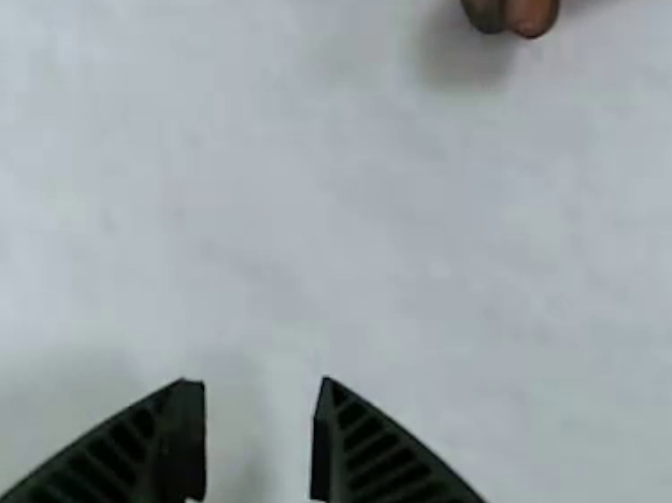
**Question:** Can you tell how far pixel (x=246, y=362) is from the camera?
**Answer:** Approximately 142 mm

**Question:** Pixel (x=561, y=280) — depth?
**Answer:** Approximately 148 mm

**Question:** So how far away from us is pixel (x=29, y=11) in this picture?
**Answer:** Approximately 153 mm

